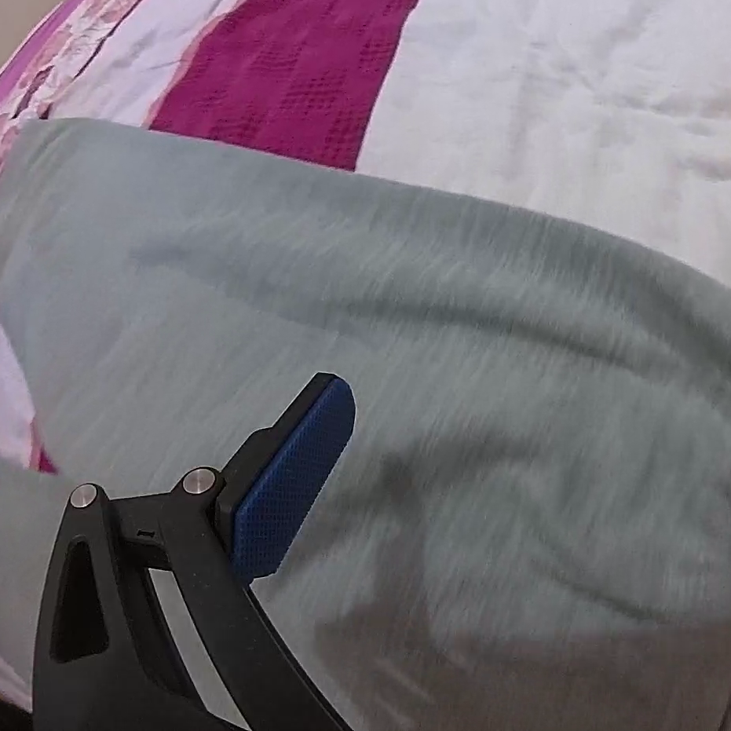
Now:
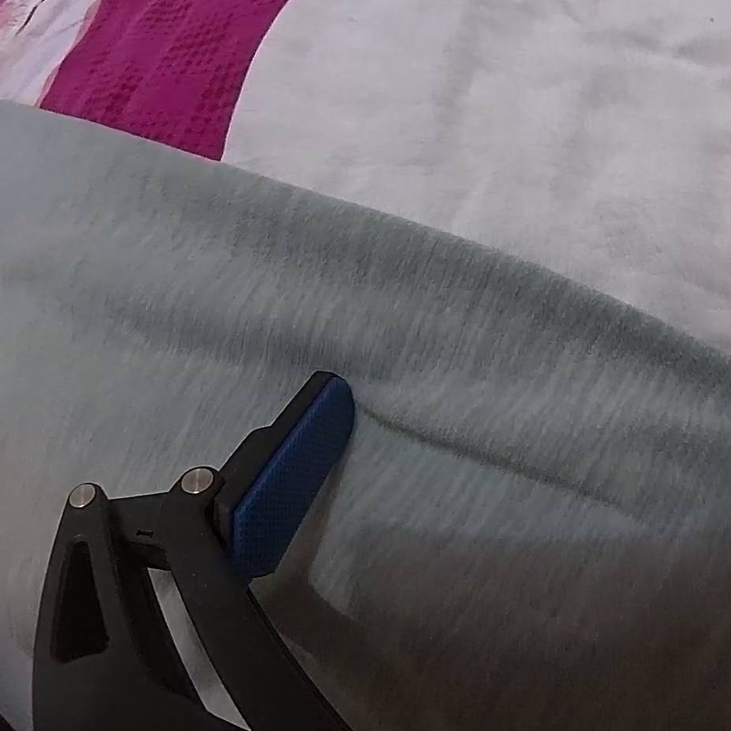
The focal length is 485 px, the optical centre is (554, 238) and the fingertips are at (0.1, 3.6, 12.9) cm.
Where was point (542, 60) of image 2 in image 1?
[572, 113]
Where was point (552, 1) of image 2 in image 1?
[576, 76]
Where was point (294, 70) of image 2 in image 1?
[404, 118]
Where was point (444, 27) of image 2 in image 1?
[508, 92]
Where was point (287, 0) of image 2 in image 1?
[389, 68]
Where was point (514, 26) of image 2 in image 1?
[553, 92]
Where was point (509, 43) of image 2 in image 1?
[551, 103]
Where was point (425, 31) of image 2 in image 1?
[495, 94]
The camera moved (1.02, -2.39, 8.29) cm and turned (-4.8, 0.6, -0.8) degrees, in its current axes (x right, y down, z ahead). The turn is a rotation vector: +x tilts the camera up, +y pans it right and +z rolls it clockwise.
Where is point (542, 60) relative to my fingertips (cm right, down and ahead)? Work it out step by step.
In image 1: (572, 113)
Lens distortion: small
Corrected for the turn = (572, 113) rotated by (4.8, -0.6, 0.8) degrees = (569, 69)
Parallax in x = 569 - 542 = 27 px
Pixels from centre = 569 - 554 = 15 px
Depth = (focal length · move right - pixels from centre · move ahead) / parallax = (485 · 1.02 - 15 · 8.29) / 27 = (494.7 - 124.35) / 27 = 370.35 / 27 = 13.7 cm
Right of the camera ≈ -0.4 cm
Down from the camera ≈ -5.3 cm
Offset = (right, down, depth) - fingertips = (-0.4, -5.3, 13.7) - (0.1, 3.6, 12.9) = (-0.5, -8.9, 0.8) cm
Between the fingers? no
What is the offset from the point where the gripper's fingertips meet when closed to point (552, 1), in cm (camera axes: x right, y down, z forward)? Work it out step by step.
In image 1: (576, 76)
Lens distortion: too large to triangulate
Depth ≈ 14.7 cm
Right of the camera ≈ -0.1 cm
Down from the camera ≈ -7.9 cm
Offset = (right, down, depth) - fingertips = (-0.1, -7.9, 14.7) - (0.1, 3.6, 12.9) = (-0.2, -11.5, 1.8) cm
Between the fingers? no
